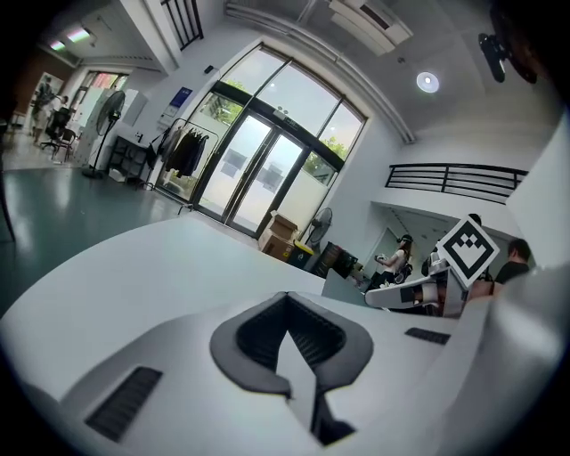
(1) I want to know how far point (275, 175) is from the camera. (in m) Answer in a sentence.
Solution: The estimated depth of point (275, 175) from the camera is 2.69 meters.
(2) Could you tell me how far apart point (313, 230) and point (222, 169) really are in m? Answer in a sentence.
Solution: Point (313, 230) and point (222, 169) are 2.18 meters apart.
(3) what is distance of point (313, 230) to the camera
(in m) Answer in a sentence.
Solution: Point (313, 230) sits 2.66 meters from the camera.
(4) How much extra depth does point (325, 120) have over point (276, 238) in m? Answer in a sentence.
Solution: Seen from the camera, point (325, 120) lies further off than point (276, 238) by about 0.40 meters.
(5) For this image, determine the depth of point (171, 155). (in m) Answer in a sentence.
Solution: From where the picture was taken, point (171, 155) is about 1.62 meters away.
